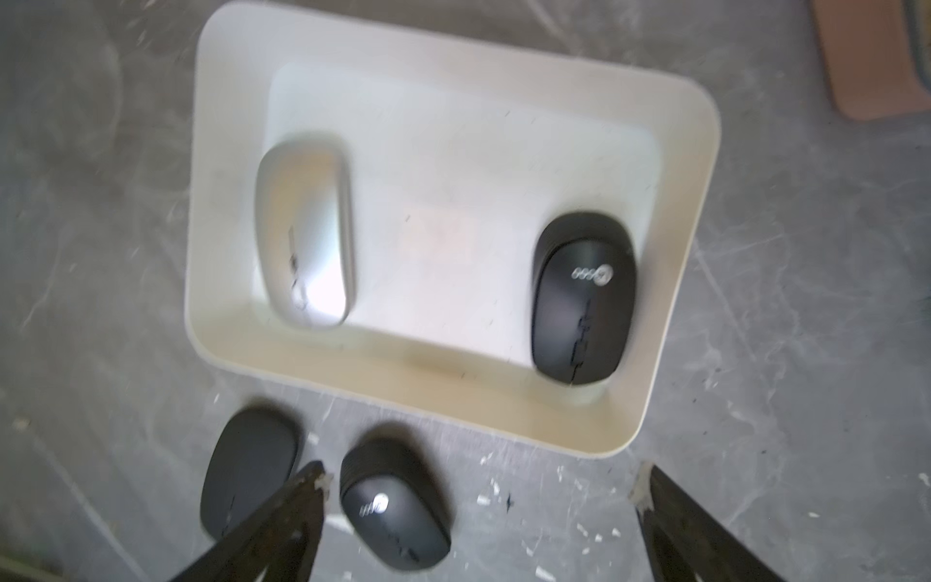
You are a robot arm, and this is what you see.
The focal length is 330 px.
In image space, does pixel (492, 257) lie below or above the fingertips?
above
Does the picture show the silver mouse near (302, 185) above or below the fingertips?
above
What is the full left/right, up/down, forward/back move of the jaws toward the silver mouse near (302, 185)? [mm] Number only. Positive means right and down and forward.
[-110, -52, 147]
